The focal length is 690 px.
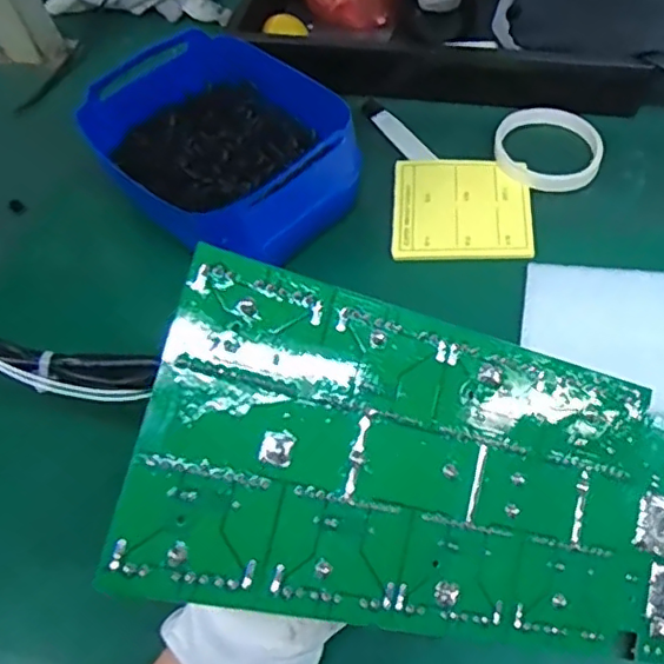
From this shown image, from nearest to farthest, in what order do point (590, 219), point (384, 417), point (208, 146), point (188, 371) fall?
point (188, 371) → point (384, 417) → point (590, 219) → point (208, 146)

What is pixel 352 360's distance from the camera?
1.012 ft

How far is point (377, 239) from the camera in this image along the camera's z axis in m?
0.524

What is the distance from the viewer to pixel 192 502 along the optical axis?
28.1cm

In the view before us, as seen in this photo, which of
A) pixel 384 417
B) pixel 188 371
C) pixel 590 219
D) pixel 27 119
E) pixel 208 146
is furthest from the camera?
pixel 27 119

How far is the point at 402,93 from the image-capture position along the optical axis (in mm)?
615

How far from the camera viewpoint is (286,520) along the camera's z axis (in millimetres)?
291

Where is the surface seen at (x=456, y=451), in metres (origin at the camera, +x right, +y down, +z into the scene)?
(0.059, 0.056, 0.317)

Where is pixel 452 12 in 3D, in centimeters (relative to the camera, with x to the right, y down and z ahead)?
(11.1, -29.2, 61.4)

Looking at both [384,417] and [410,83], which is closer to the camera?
[384,417]

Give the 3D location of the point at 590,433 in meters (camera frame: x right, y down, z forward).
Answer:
(0.133, 0.052, 0.338)

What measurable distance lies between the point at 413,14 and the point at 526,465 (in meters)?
0.478

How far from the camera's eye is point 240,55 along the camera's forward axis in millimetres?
578

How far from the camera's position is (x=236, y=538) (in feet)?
0.936

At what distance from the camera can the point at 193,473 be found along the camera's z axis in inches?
11.06

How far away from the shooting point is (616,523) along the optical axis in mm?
338

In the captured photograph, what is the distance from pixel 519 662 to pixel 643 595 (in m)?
0.075

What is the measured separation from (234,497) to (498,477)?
12.4 centimetres

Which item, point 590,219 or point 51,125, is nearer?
point 590,219

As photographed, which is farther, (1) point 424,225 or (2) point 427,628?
(1) point 424,225

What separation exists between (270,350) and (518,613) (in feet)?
0.561

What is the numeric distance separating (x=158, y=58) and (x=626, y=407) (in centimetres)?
44.8

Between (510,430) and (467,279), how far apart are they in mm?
188
